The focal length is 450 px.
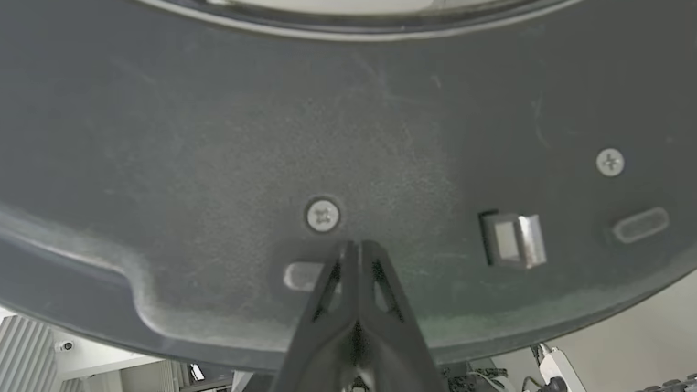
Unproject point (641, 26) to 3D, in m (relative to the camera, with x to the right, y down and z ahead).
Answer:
(0.100, -0.058, 0.158)

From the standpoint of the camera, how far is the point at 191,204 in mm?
133

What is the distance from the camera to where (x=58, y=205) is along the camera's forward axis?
0.13 metres

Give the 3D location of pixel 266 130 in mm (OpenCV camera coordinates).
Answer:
(-25, -20, 141)

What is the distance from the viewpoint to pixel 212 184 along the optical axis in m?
0.14

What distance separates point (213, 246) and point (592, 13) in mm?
147

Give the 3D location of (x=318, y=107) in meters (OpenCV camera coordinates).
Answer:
(-0.009, -0.028, 0.144)

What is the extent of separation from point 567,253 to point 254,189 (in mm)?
100

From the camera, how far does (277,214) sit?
0.443 feet

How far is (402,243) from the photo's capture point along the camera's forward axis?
5.40 inches

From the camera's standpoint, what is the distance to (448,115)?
0.487ft

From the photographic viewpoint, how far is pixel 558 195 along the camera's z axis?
0.15 metres

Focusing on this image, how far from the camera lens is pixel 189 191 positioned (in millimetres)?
134

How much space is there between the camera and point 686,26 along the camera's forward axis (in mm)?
158

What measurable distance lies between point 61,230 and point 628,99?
18.4 cm

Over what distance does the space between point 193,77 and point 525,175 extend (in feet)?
0.36

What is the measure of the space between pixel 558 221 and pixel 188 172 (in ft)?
0.39
